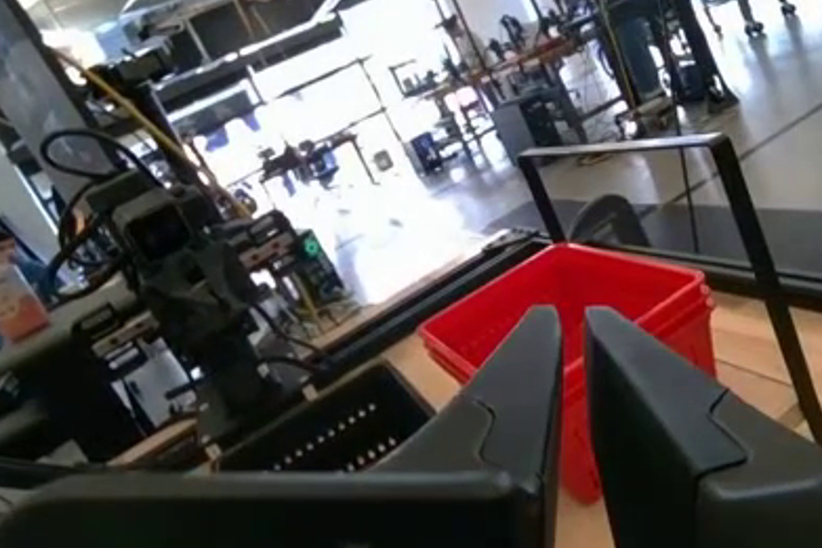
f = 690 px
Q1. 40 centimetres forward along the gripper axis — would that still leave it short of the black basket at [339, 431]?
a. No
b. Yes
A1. a.

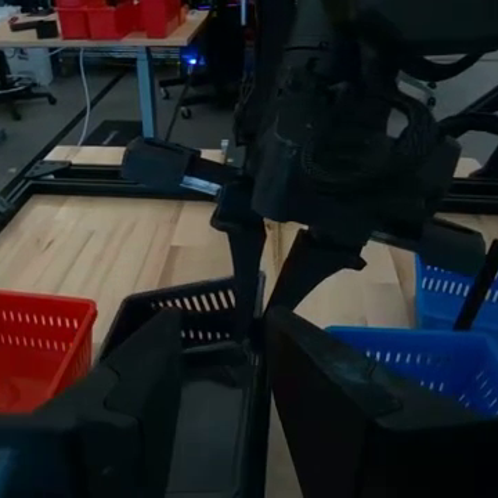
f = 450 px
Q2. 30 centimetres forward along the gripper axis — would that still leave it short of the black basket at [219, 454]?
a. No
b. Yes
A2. a.

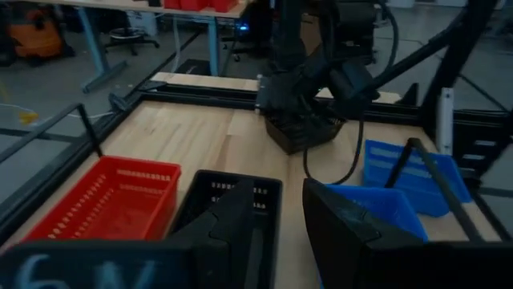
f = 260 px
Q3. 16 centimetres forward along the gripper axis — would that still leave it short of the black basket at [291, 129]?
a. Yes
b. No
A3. a.

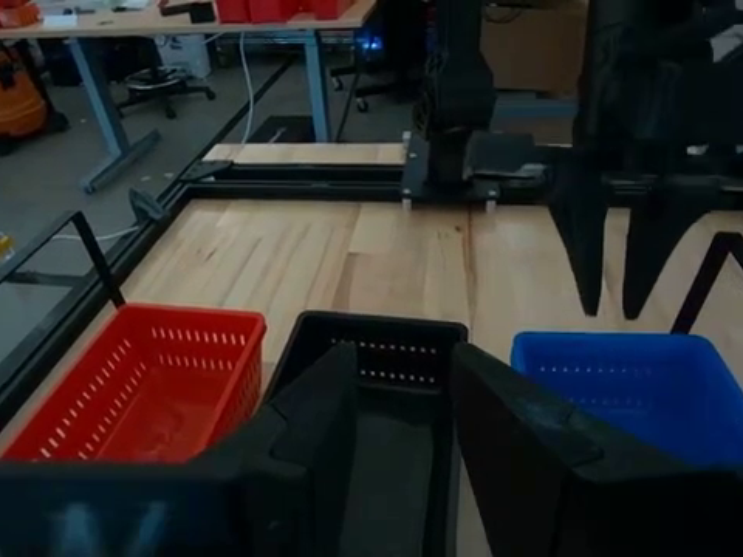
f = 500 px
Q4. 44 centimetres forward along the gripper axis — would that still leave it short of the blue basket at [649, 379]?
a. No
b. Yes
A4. a.

